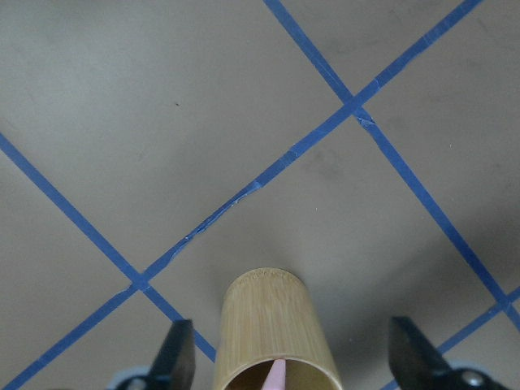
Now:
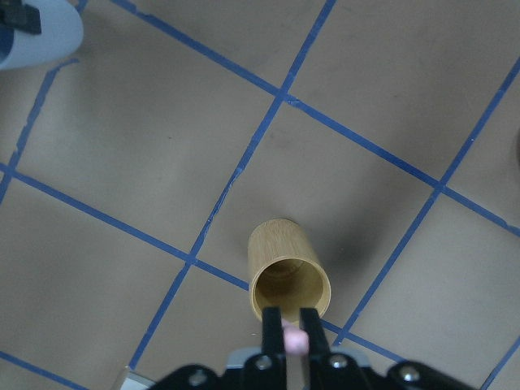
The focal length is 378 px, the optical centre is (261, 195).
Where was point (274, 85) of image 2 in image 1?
[348, 89]
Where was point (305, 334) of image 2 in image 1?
on the gripper
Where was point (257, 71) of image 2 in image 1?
[333, 60]
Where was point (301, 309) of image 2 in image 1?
on the gripper
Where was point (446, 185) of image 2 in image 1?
[512, 304]
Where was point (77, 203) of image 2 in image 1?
[8, 146]
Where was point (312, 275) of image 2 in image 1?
[310, 377]
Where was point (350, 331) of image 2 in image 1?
out of view
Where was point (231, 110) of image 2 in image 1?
[278, 99]
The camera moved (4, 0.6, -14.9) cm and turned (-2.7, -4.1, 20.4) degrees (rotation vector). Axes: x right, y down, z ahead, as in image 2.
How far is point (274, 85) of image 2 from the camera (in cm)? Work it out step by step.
In image 1: (348, 89)
Lens distortion: small
Without the rotation = (348, 89) rotated by (2.7, 4.1, -20.4) degrees = (331, 39)
Shift in x = 331 - 274 = 57 px
Pixels from centre = 331 - 261 = 70 px
Depth = (focal length · move right - pixels from centre · move ahead) / shift = (378 · 4 - 70 · (-14.9)) / 57 = (1512 - (-1043)) / 57 = 2555 / 57 = 44.8 cm
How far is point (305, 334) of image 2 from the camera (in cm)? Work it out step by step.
In image 1: it moves with the camera, so can't triangulate
Depth ≈ 13.6 cm
